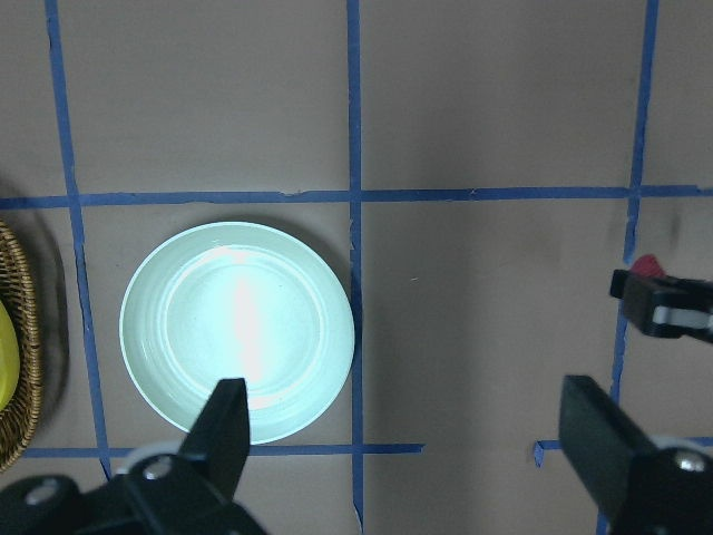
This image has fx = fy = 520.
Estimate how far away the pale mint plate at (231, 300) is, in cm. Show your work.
Actual span ≈ 19.8 cm
Opposite edges: (121, 308), (352, 352)
Span in the image = √((352 − 121)² + (352 − 308)²) = 235 px
Depth = focal length × actual span / span in the image = 520 × 19.8 / 235 = 43.8 cm
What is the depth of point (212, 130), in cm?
43.1
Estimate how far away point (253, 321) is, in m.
0.457
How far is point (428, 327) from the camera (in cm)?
46.6
